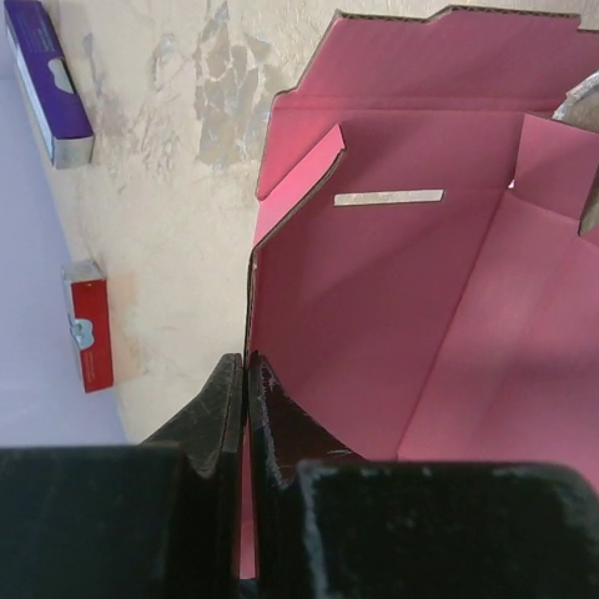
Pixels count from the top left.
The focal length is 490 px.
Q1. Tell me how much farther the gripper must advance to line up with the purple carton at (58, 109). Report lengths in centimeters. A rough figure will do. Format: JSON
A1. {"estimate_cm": 38}

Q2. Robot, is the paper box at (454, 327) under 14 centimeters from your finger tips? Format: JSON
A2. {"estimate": true}

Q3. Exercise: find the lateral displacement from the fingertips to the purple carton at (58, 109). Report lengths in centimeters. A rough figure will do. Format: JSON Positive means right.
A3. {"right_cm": -19}

